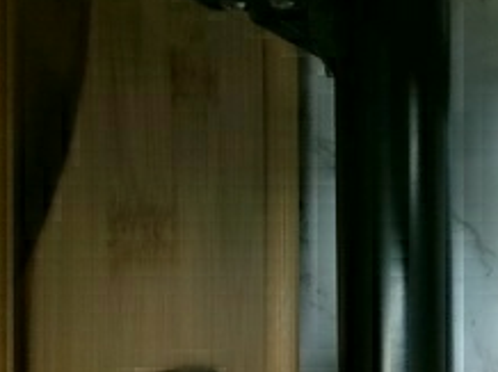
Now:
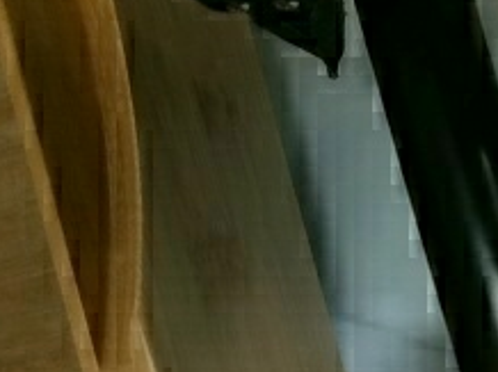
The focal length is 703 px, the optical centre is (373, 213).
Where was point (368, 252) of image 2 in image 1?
out of view
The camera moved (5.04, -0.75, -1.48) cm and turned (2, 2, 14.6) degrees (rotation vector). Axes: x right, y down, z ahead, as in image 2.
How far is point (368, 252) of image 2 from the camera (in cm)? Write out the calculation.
In image 1: out of view, so can't triangulate
Depth ≈ 22.0 cm
